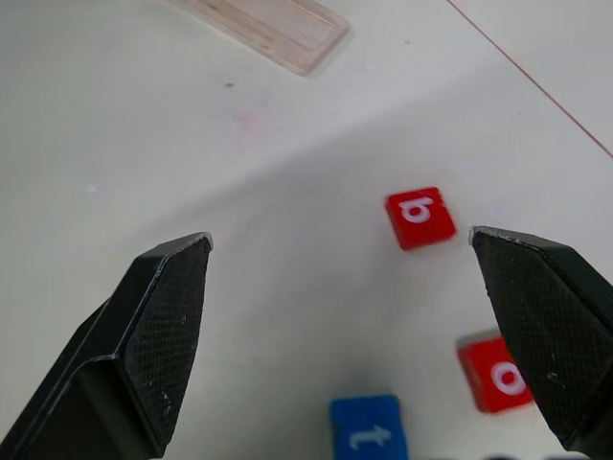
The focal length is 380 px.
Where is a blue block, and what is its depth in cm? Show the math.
Location: (367, 424)
Opposite edges: (334, 433), (402, 426)
Span in the image = √((402 − 334)² + (433 − 426)²) = 68 px
True span ≈ 2.9 cm
Depth = focal length × true span ÷ span in the image = 380 × 2.9 ÷ 68 = 16.2 cm
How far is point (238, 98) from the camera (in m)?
0.241
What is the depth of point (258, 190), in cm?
21.3
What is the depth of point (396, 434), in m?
0.155
